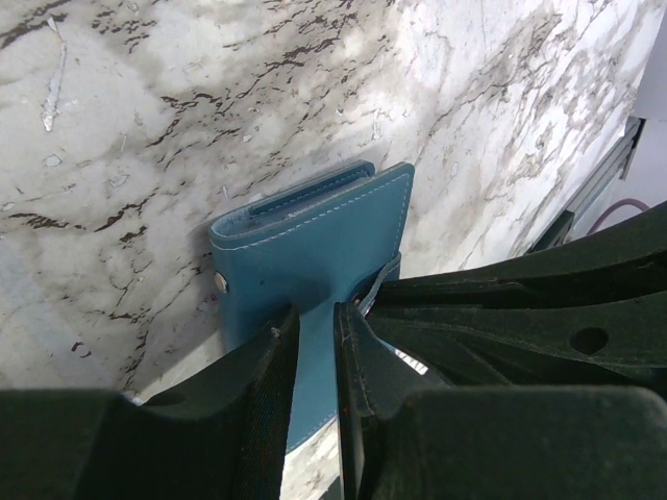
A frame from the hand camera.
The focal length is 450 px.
Q1. Tell me: the spot at (292,423) or the spot at (297,127), which is nearer the camera?
A1. The spot at (297,127)

Q2. Tell me: the spot at (523,91) or the spot at (446,53), which is nearer the camera?
A2. The spot at (446,53)

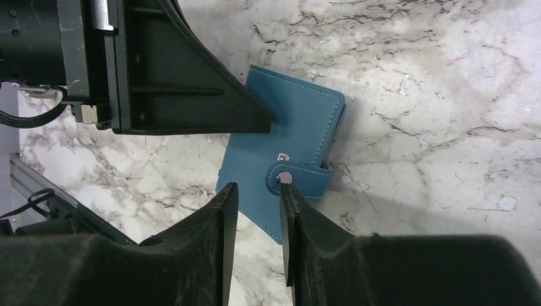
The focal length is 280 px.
Q3. Tell me: the spot at (238,27) or the spot at (321,116), which is nearer the camera?
A3. The spot at (321,116)

Q4. Tell me: the spot at (151,55) or the spot at (113,143), which is nearer the camera?
A4. The spot at (151,55)

